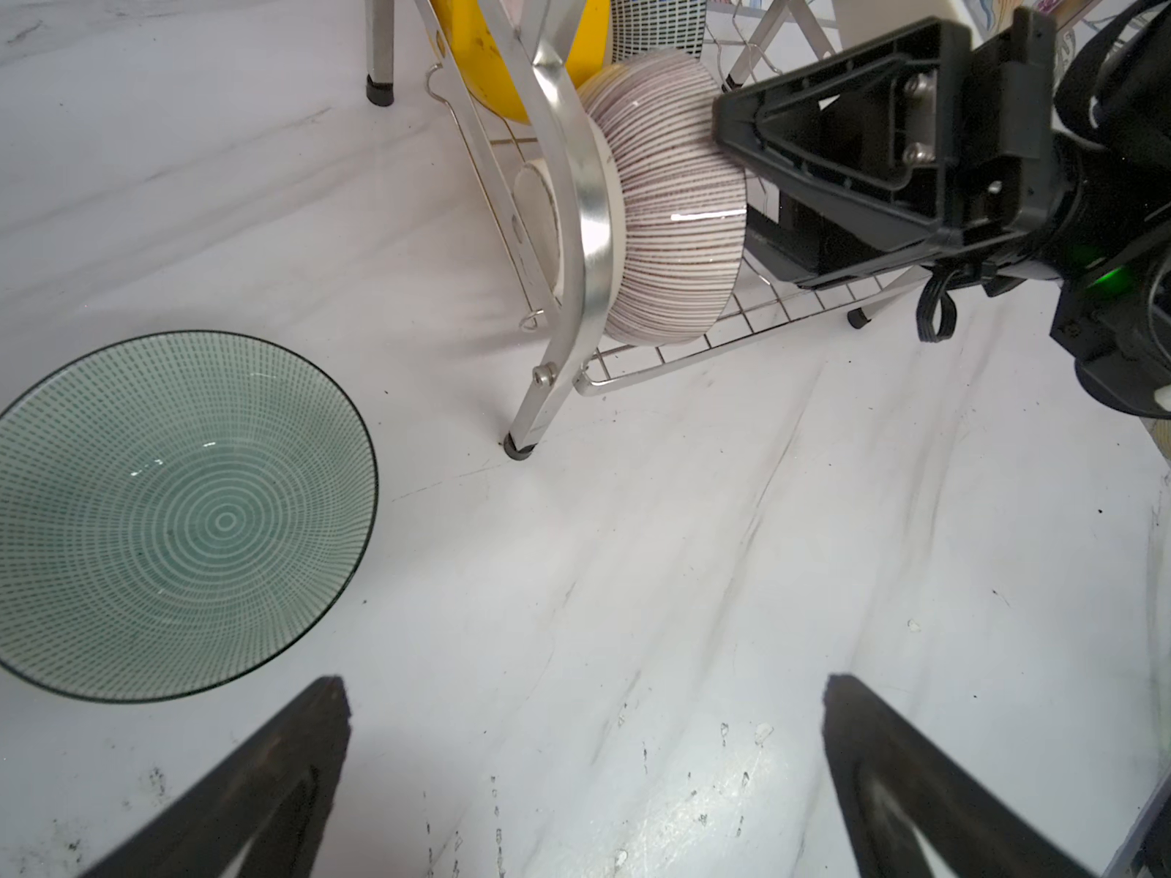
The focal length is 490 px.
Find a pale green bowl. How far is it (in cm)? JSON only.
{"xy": [157, 516], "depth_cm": 19.0}
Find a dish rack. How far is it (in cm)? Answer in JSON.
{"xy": [588, 213], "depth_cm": 14.5}
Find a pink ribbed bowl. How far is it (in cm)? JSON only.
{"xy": [668, 205], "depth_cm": 17.3}
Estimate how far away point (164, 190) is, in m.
0.25
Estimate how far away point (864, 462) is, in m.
0.36
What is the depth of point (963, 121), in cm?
16.6
